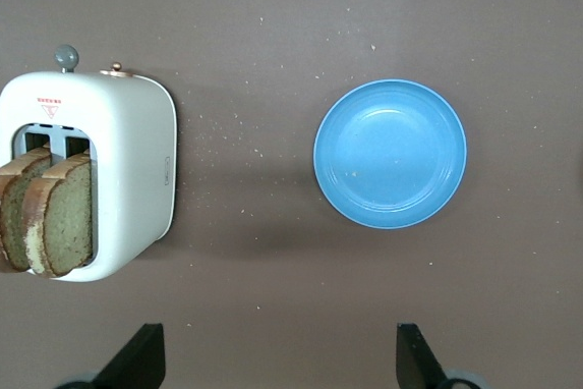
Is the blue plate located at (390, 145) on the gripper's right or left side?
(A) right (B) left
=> (A)
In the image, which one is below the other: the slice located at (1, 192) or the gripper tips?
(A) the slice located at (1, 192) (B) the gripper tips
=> (B)
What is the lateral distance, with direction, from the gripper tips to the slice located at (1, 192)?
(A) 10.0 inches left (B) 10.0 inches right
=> (A)
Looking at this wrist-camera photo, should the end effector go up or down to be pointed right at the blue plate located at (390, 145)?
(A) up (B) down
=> (A)
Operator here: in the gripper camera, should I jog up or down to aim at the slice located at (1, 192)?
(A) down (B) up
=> (B)
